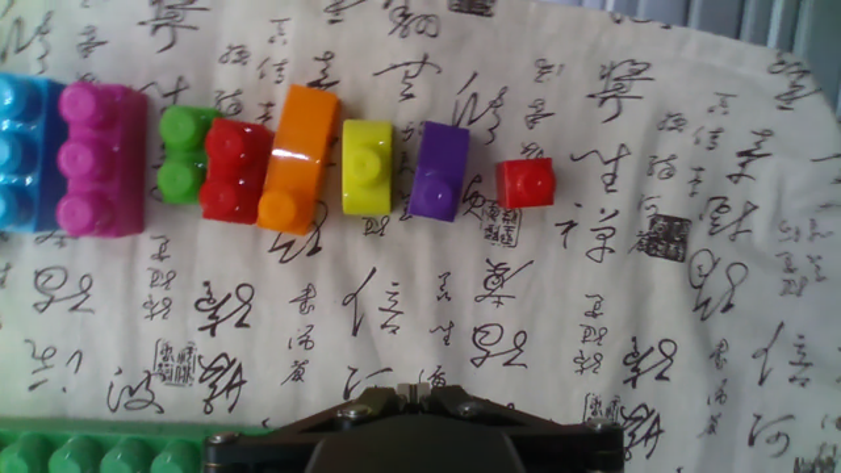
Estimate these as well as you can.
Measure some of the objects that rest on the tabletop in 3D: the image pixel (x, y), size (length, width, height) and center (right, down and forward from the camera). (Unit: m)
1. red toy block: [238, 153], [0.059, 0.033, 0.055], [-0.113, -0.040, 0.376] m
2. purple toy block: [103, 159], [0.090, 0.032, 0.055], [-0.195, -0.047, 0.372] m
3. yellow toy block: [367, 145], [0.060, 0.029, 0.055], [-0.034, -0.044, 0.379] m
4. red toy block: [526, 183], [0.031, 0.030, 0.050], [0.067, -0.034, 0.387] m
5. green toy block: [183, 130], [0.061, 0.032, 0.037], [-0.147, -0.052, 0.383] m
6. orange toy block: [297, 163], [0.090, 0.034, 0.055], [-0.076, -0.049, 0.377] m
7. purple toy block: [443, 149], [0.060, 0.031, 0.055], [0.012, -0.042, 0.381] m

